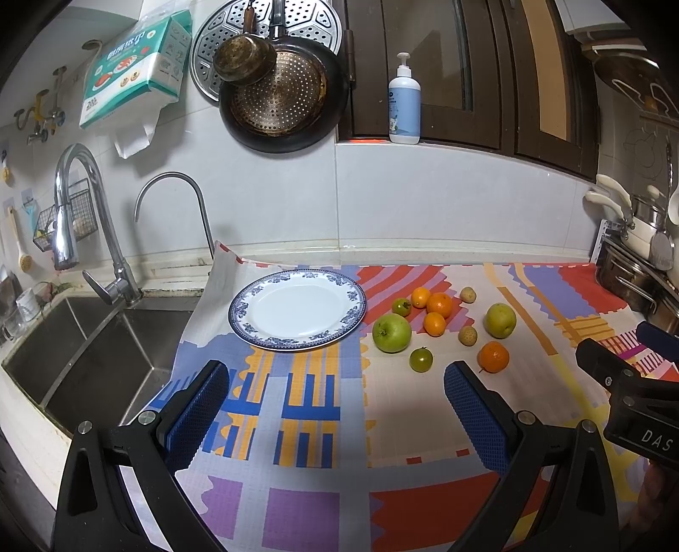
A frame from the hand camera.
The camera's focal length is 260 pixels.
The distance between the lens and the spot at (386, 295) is 44.6 centimeters.
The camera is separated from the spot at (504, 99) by 38.1 centimeters.
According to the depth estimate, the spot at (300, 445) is 22.3 centimeters from the camera.
